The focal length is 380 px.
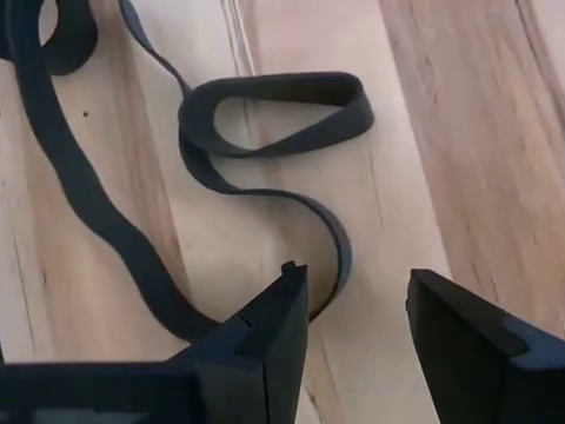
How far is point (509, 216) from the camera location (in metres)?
0.10

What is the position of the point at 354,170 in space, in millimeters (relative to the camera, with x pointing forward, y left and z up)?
(118, -23, 13)

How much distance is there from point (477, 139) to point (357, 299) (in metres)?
0.06

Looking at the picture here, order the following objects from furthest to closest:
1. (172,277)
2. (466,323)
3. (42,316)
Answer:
(42,316) → (172,277) → (466,323)

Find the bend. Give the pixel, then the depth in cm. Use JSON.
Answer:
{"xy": [344, 262], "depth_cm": 11.6}

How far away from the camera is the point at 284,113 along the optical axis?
125 millimetres

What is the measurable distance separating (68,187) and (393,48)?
127 millimetres

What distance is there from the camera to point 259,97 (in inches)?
4.95

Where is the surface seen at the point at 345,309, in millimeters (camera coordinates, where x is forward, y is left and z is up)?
(120, -20, -31)

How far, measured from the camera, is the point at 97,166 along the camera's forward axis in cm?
15.3

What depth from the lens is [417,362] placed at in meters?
0.11

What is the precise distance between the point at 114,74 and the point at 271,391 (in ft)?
0.43

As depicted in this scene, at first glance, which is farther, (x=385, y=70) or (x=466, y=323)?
(x=385, y=70)

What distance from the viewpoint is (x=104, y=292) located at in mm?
153

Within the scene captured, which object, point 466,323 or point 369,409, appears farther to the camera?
point 369,409

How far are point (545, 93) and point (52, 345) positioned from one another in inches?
7.75

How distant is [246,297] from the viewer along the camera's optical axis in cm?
13.2

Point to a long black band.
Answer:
[277, 87]

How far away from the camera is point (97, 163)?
15.3 centimetres
